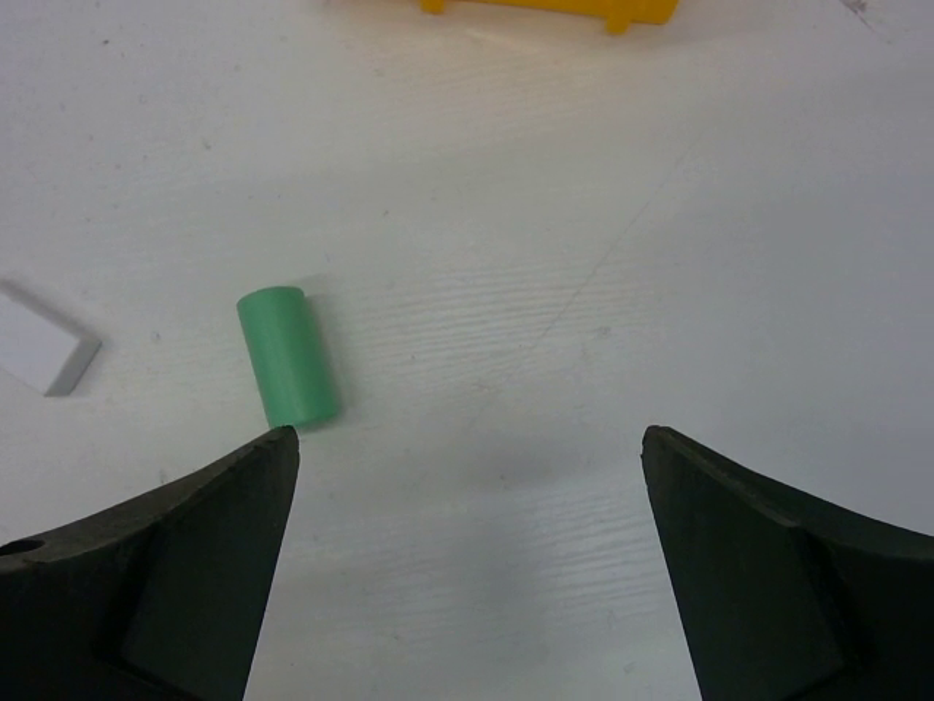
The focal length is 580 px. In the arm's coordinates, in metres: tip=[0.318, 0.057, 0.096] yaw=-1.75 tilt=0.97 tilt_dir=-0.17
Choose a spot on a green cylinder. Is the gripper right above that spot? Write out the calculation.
Green cylinder: pixel (286, 359)
Spot straight below the gripper: (482, 423)
Error right in the image ≈ -0.080 m
Error up in the image ≈ 0.026 m
Image right, in the arm's axes = (cos(yaw), sin(yaw)) = (cos(-1.75), sin(-1.75)) = (-0.178, -0.984)
Image up, in the arm's axes = (-sin(yaw), cos(yaw)) = (0.984, -0.178)
Move = error right * image right + error up * image up = -0.080 * (-0.178, -0.984) + 0.026 * (0.984, -0.178) = (0.040, 0.074) m
Target = tip + move = (0.318, 0.057) + (0.040, 0.074) = (0.358, 0.131) m
Distance to move = sqrt(0.040^2 + 0.074^2) = 0.084 m
Lined up (within 0.02 m)? 0.084 >= 0.02, so no
